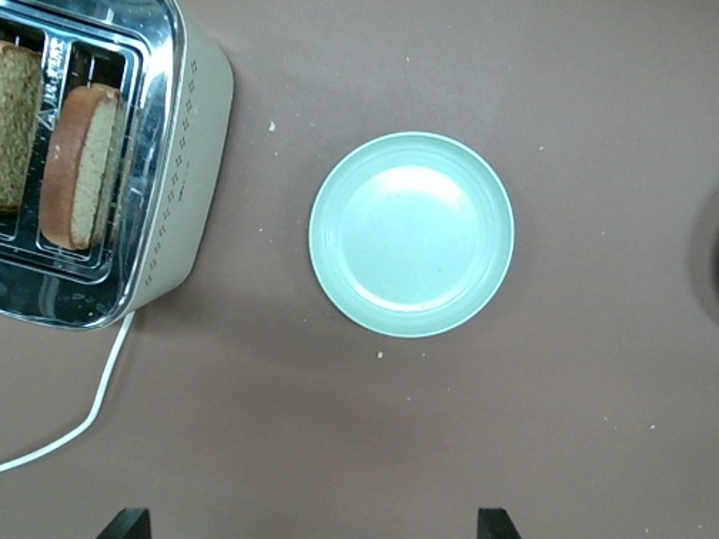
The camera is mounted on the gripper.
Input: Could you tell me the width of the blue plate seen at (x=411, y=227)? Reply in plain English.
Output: Around 0.198 m, I'd say.
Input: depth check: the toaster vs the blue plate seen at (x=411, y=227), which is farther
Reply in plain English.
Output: Farther: the blue plate
